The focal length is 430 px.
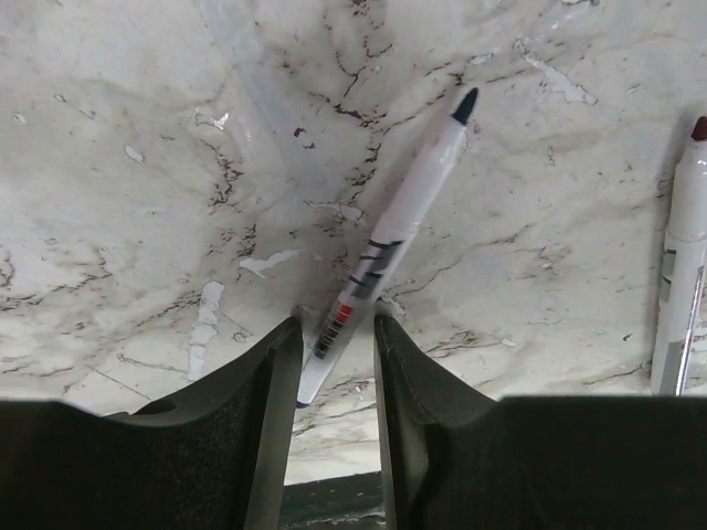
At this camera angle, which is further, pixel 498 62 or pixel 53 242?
pixel 53 242

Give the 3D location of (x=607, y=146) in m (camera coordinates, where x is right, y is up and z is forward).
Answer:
(0.058, 0.029, 0.100)

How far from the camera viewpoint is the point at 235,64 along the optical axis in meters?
0.087

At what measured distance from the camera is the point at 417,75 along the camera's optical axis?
0.290 feet

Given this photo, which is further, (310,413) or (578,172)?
(310,413)

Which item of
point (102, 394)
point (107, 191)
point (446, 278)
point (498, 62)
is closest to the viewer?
point (498, 62)

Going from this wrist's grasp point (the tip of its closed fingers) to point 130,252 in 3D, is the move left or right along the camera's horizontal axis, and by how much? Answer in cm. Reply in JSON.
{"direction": "left", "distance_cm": 5.8}

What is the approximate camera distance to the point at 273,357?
103 millimetres

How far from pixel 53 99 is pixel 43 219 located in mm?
38

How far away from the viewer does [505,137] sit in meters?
0.099

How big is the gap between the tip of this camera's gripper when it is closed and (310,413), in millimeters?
69

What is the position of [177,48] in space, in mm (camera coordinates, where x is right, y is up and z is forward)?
(-35, 44, 84)

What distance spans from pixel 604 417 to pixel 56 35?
10.8 cm

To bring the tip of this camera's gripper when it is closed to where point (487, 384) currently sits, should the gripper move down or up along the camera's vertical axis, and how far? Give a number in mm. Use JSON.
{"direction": "down", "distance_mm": 29}

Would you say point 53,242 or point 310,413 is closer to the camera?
point 53,242

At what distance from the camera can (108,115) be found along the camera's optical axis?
0.309 ft

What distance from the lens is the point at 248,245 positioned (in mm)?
123

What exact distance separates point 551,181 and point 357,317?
6.8 centimetres

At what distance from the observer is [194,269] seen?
0.425 ft

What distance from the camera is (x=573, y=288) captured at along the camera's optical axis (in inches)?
5.37

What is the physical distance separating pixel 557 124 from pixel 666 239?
5.0 cm

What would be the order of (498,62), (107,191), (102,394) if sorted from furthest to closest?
1. (102,394)
2. (107,191)
3. (498,62)

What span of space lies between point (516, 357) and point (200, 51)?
0.144 m

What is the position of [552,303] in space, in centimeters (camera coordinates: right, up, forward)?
(6.4, -1.1, 14.2)

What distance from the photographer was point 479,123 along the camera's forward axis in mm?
96

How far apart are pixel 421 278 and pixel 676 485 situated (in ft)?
0.341

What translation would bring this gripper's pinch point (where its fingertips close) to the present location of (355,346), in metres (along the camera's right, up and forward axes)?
(0.006, -0.009, 0.010)
